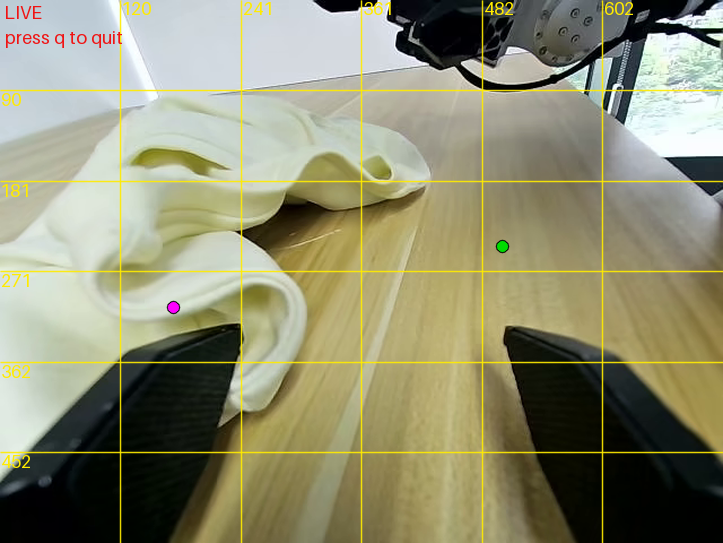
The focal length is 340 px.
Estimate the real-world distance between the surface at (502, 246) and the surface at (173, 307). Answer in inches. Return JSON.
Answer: {"value_in": 5.4}
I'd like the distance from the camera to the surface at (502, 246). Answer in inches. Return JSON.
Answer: {"value_in": 6.4}
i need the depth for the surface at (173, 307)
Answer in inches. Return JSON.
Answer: {"value_in": 3.7}
